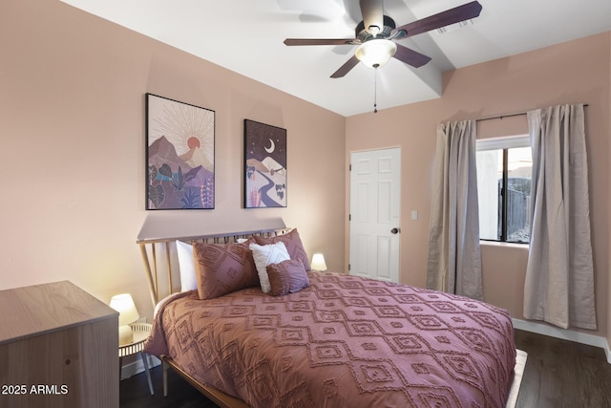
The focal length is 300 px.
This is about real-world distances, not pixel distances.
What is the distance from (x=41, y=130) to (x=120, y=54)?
792 mm

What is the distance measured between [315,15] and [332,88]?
1.25 m

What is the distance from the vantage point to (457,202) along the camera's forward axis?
3.41 m

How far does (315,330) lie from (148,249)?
153 centimetres

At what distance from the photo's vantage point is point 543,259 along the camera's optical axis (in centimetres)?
300

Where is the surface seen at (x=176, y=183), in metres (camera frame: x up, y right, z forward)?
(0.17, -1.10, 2.57)

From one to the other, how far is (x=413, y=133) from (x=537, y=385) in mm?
2814

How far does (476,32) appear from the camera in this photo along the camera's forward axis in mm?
2732

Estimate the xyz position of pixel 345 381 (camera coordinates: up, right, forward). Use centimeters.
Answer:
(-73, 16, 124)

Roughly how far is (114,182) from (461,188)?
3375 millimetres

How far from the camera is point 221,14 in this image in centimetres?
218

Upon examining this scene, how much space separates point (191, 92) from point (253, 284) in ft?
5.83

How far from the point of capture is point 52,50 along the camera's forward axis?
1.97 metres

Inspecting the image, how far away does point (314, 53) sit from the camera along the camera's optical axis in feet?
8.86

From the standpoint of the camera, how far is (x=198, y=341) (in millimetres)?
1821

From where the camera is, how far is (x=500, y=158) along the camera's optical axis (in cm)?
343

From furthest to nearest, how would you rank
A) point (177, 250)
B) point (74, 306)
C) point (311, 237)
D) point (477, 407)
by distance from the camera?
point (311, 237), point (177, 250), point (477, 407), point (74, 306)

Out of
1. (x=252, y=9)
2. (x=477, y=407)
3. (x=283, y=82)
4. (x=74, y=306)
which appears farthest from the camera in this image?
(x=283, y=82)

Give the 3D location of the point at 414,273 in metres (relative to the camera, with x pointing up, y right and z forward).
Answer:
(-0.90, 1.42, 3.91)

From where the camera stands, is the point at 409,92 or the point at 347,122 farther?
the point at 347,122

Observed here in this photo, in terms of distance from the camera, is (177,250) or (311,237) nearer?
(177,250)

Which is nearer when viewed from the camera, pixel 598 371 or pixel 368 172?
pixel 598 371

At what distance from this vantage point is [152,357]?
97.7 inches
